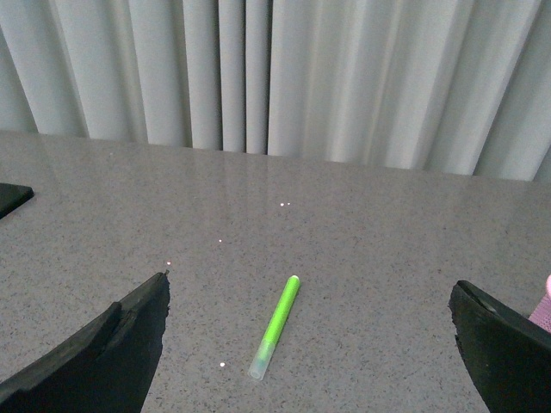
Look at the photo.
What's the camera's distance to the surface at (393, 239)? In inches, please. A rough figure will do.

20 in

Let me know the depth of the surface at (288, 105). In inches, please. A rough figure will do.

27 in

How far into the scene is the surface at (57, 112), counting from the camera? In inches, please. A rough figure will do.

31 in

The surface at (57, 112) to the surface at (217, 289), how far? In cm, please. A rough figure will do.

65 cm

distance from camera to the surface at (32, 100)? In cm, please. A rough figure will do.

75 cm

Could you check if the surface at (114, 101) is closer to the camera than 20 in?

no

